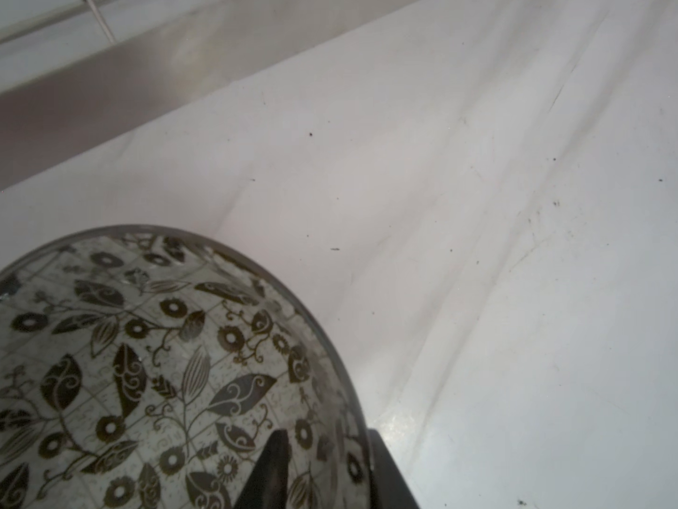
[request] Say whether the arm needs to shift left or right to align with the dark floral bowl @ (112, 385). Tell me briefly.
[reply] Left!
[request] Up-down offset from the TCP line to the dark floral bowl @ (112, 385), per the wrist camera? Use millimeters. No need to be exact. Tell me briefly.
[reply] About 5 mm up.
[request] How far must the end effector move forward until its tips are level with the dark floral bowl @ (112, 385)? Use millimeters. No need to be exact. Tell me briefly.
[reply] Approx. 20 mm.
